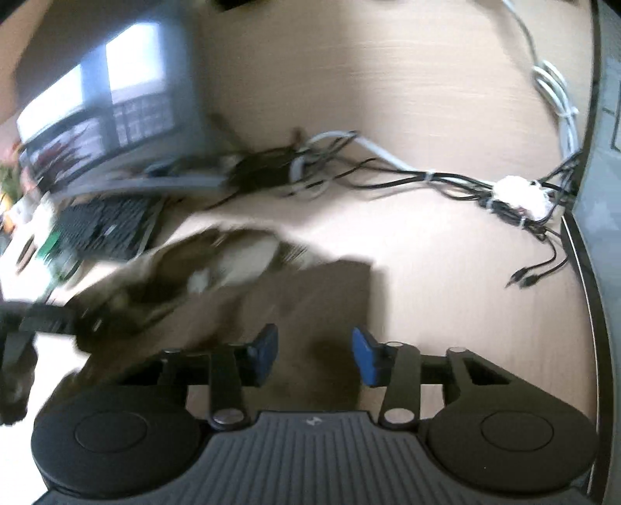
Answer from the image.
Query: Which is closer to the camera if you compare the surface at column 252, row 113 and the surface at column 292, row 79?
Result: surface at column 292, row 79
Query: Which is closer to the camera if you compare the surface at column 268, row 122 and the surface at column 183, row 269?
Result: surface at column 183, row 269
Query: Which is closer to the camera if you compare the surface at column 167, row 220 and the surface at column 501, row 162?
Result: surface at column 501, row 162
Query: Could you tell me how far apart the surface at column 501, row 162 and the surface at column 410, row 284 really are (cm)? Number only.
Result: 23.5
Query: The surface at column 410, row 284 — depth (cm)? Number only.
Result: 27.1
